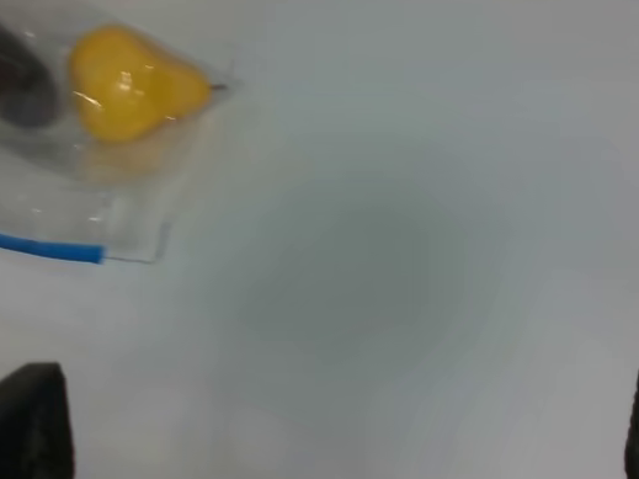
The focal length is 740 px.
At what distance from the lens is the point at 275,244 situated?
464 millimetres

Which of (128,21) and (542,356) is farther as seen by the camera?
(128,21)

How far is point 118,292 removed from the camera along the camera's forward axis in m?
0.447

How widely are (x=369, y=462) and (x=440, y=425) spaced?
43 mm

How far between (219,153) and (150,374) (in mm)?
169

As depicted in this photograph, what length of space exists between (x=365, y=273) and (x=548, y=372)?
0.388ft

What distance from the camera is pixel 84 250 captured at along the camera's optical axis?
1.312 ft

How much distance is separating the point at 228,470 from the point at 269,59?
12.65 inches

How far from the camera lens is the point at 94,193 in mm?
497

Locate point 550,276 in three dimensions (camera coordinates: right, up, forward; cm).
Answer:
(14.2, -2.3, 45.6)

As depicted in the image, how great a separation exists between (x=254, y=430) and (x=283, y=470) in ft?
0.087

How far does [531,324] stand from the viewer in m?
0.434

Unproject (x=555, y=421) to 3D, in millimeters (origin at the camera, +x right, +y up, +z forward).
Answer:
(125, -96, 397)

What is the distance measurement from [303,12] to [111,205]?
23.8 cm

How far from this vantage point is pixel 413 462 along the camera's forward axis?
38.1 cm

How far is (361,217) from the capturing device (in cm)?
47.8

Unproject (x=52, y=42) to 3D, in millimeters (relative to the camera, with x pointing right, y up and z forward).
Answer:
(-201, 148, 560)

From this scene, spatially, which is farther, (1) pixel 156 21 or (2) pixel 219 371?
(1) pixel 156 21

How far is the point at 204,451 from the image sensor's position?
38.1 cm

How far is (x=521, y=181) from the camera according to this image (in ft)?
1.648
